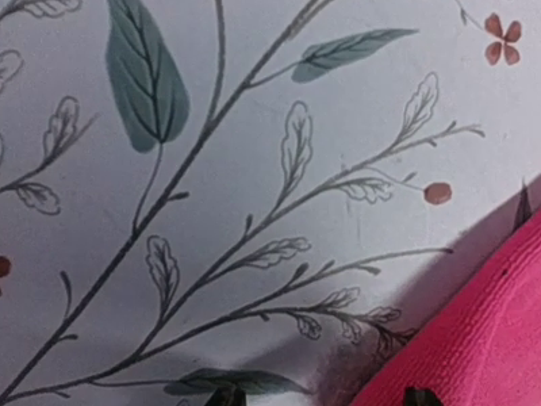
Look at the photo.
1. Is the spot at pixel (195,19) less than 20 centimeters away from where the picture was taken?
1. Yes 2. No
1
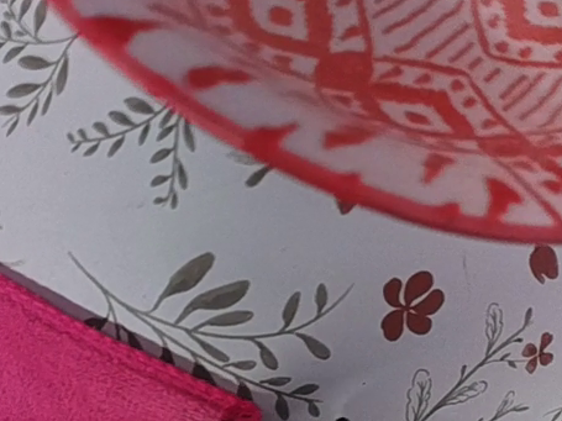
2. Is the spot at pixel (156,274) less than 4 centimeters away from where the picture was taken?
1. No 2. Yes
1
